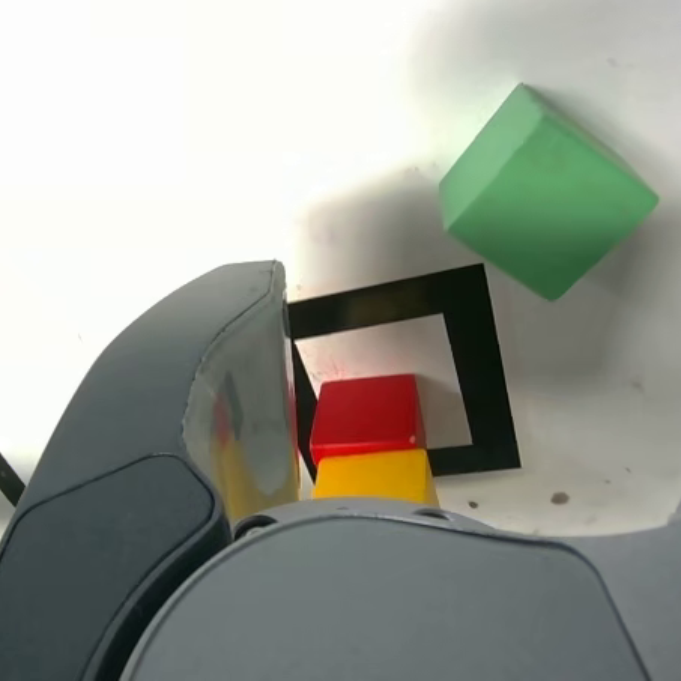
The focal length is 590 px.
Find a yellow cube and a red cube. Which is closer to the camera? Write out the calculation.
Yellow cube: at (397, 474), depth ≈ 21.0 cm
Red cube: at (364, 414), depth ≈ 23.2 cm
Comparison: 21.0 < 23.2
Answer: yellow cube
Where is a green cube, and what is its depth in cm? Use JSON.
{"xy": [534, 196], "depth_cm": 15.6}
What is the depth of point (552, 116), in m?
0.147
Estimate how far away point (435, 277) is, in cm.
22.0
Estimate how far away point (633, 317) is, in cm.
21.4
